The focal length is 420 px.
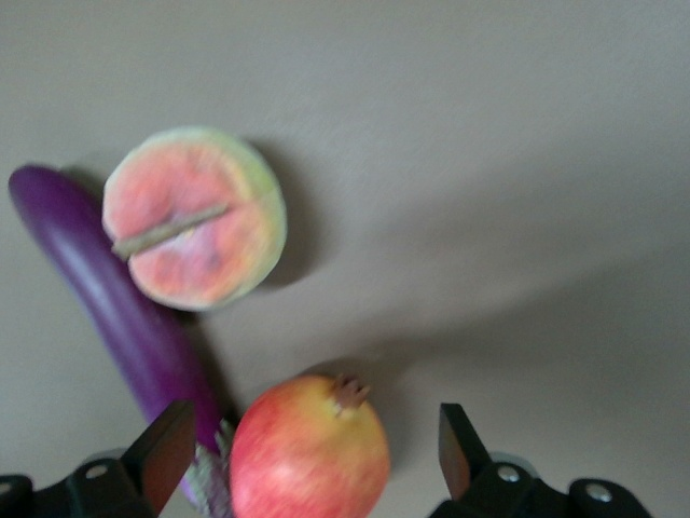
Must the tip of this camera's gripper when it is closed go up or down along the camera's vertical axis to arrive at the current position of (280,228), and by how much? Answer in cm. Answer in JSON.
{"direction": "up", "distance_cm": 7.4}

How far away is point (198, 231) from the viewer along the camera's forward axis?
170 mm

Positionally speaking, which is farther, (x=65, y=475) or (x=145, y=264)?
(x=65, y=475)

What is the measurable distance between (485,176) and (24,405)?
1.084 ft

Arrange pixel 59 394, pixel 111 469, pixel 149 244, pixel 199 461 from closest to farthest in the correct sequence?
1. pixel 111 469
2. pixel 149 244
3. pixel 199 461
4. pixel 59 394

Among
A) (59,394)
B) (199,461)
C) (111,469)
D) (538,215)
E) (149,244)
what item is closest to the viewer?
(111,469)

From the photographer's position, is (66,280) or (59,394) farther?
(59,394)

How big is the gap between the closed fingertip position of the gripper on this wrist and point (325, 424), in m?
0.02

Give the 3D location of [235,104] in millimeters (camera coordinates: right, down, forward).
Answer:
(-61, -85, 226)

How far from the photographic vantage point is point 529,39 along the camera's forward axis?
7.77 inches

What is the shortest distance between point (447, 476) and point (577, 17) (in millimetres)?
206

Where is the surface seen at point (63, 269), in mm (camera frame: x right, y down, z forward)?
(-147, 4, 213)

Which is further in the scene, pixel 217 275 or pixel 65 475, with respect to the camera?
pixel 65 475

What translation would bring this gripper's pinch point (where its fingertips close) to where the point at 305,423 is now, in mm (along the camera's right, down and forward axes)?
(-8, 11, 18)

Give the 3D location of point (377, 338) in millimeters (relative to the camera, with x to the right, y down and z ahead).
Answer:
(17, 43, 234)

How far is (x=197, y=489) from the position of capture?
0.23 meters

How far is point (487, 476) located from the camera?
0.10 meters

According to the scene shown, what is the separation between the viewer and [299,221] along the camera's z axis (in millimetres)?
231

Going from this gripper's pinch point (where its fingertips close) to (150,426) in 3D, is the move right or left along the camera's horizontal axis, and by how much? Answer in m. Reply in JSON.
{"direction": "left", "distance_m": 0.051}

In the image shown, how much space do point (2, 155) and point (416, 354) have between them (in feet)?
0.91

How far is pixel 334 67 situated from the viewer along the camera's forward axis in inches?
8.46

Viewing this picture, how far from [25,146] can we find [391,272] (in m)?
0.23

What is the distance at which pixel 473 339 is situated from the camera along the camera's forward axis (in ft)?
0.74

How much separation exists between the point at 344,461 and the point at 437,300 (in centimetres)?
9.4

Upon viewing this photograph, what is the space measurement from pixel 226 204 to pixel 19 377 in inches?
8.94

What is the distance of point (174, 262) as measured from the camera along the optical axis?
17.4 centimetres

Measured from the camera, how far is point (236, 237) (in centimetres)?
17.2
